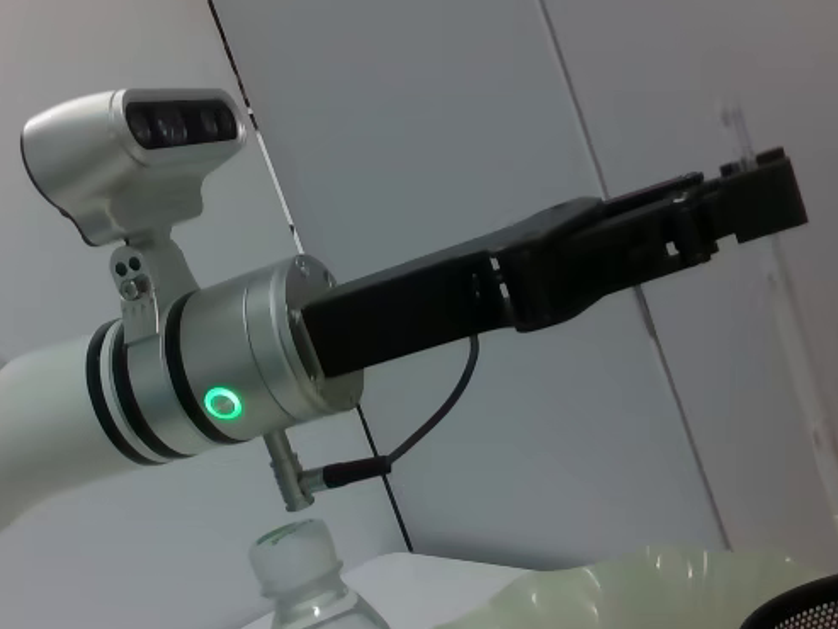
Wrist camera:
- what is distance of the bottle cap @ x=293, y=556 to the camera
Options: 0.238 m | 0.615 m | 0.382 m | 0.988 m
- 0.382 m
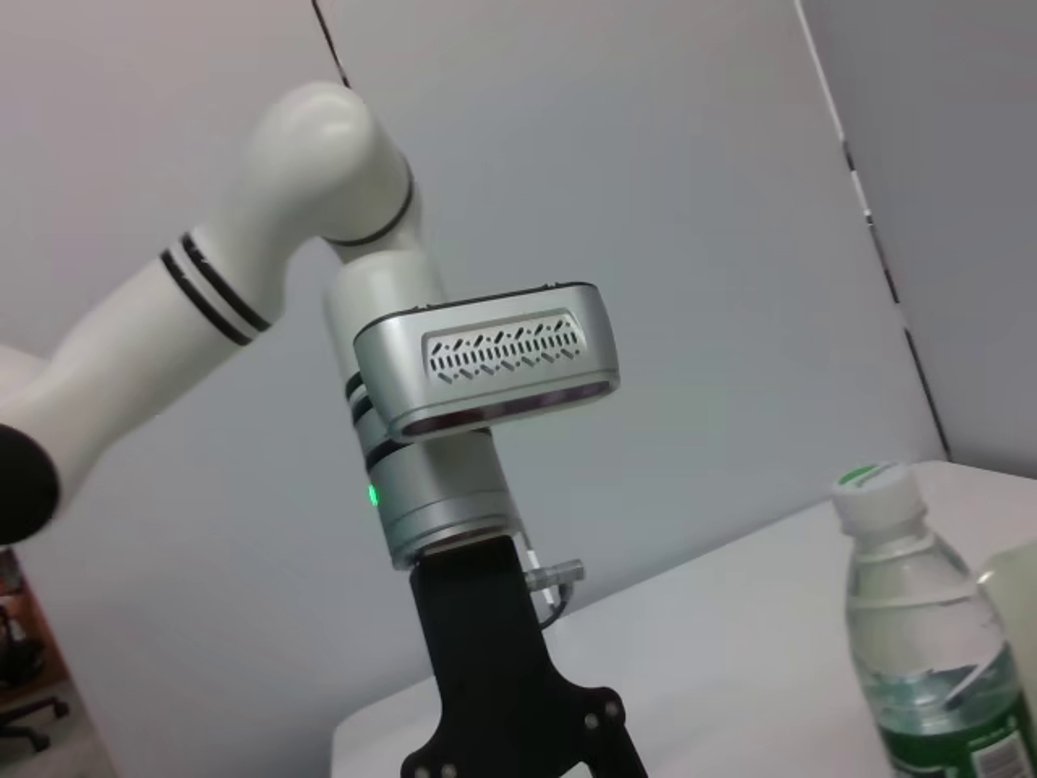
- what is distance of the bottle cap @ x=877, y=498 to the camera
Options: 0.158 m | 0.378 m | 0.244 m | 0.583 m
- 0.378 m
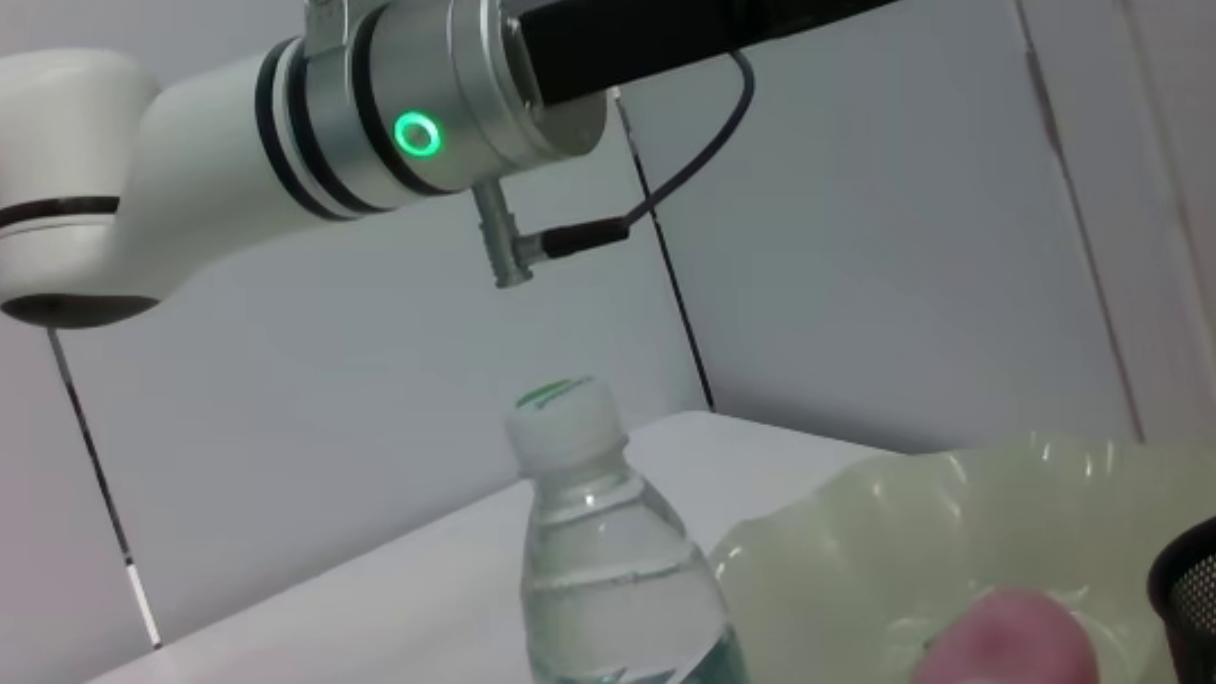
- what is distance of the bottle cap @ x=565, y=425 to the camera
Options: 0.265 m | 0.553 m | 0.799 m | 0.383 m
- 0.383 m
